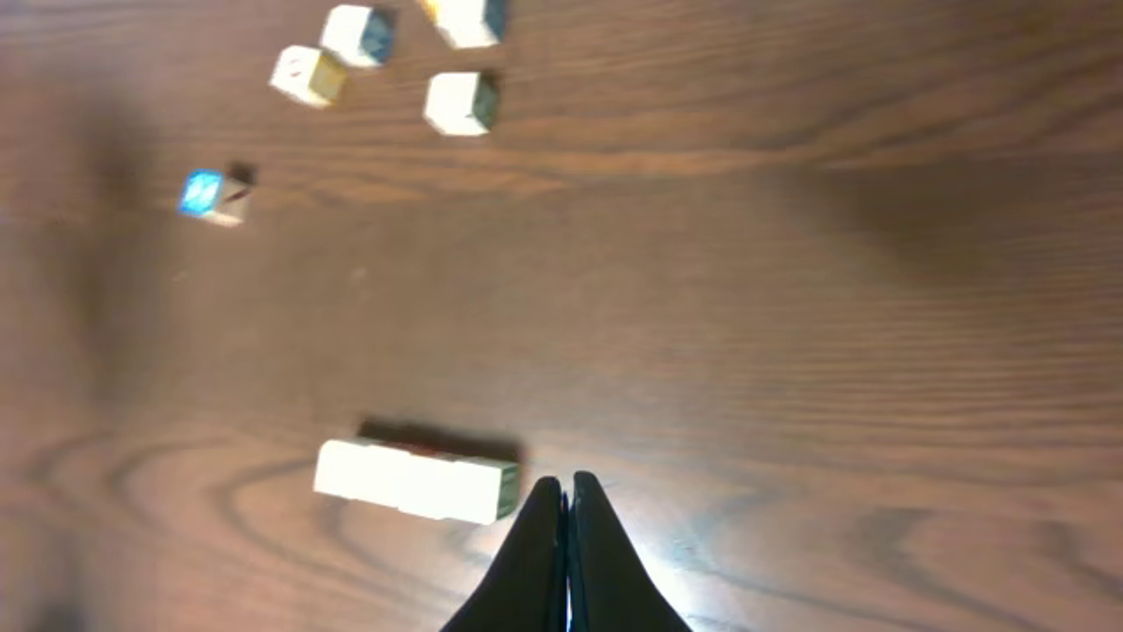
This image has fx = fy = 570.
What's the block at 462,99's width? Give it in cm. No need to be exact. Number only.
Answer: 5
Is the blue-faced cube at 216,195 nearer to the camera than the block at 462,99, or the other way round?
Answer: block
